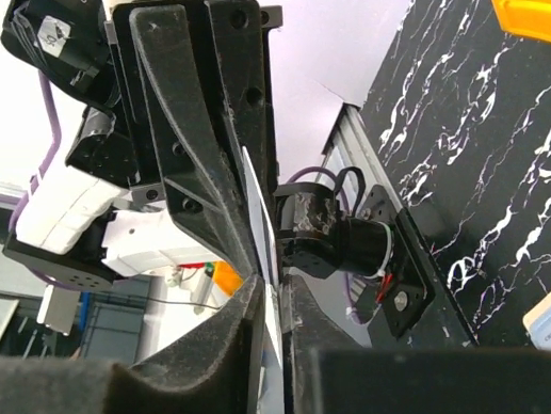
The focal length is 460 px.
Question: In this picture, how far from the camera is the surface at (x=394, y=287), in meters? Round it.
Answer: Approximately 0.48 m

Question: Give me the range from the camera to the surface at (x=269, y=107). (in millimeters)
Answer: Approximately 208 mm

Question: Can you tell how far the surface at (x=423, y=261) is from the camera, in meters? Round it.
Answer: Approximately 0.45 m

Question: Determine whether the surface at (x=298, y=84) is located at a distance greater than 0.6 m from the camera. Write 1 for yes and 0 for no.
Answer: 1

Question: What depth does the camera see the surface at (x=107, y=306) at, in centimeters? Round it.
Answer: Approximately 285 cm

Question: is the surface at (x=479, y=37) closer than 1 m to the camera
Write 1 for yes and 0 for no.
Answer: 1

